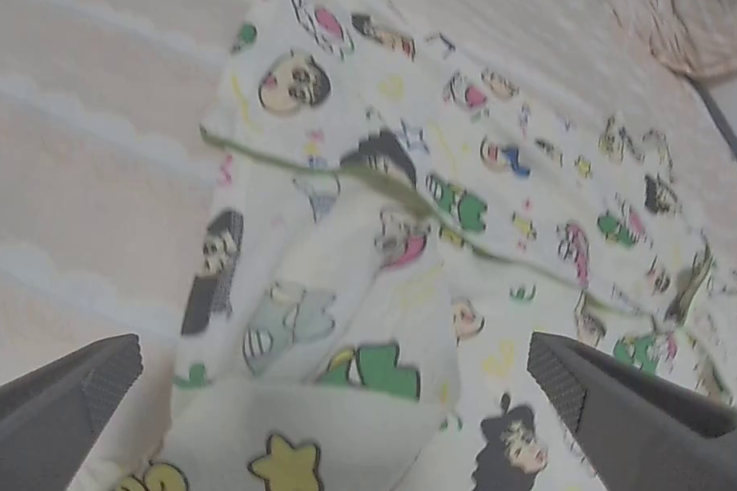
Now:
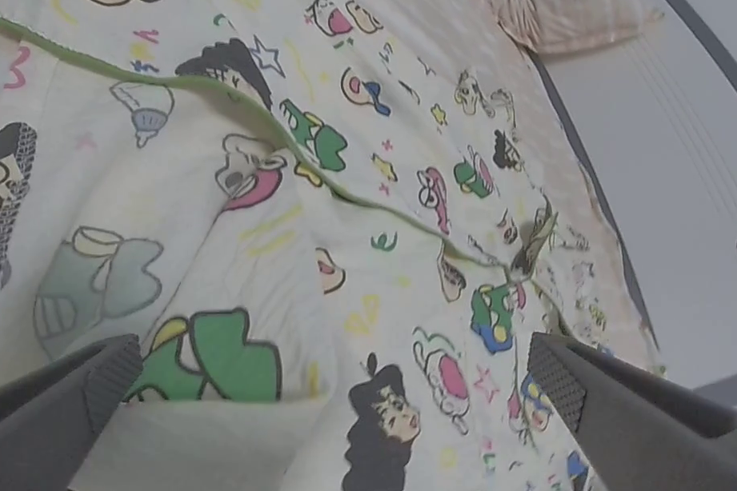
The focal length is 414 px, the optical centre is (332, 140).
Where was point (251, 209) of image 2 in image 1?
[403, 267]
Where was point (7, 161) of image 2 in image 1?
[224, 236]
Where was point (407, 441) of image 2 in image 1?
[531, 472]
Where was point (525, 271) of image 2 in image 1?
[677, 320]
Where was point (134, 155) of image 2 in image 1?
[312, 229]
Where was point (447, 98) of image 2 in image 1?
[591, 149]
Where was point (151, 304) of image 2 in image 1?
[327, 336]
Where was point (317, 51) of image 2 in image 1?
[456, 126]
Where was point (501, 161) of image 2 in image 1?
[653, 206]
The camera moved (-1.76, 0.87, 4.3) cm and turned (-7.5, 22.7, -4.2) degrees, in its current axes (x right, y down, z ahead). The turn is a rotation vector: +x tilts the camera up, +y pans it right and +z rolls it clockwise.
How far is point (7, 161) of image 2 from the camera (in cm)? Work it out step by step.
Match in image 1: (224, 236)
Lens distortion: too large to triangulate
Estimated depth ≈ 10.5 cm
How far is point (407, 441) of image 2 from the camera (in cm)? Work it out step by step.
Match in image 1: (531, 472)
Lens distortion: too large to triangulate
Estimated depth ≈ 15.7 cm
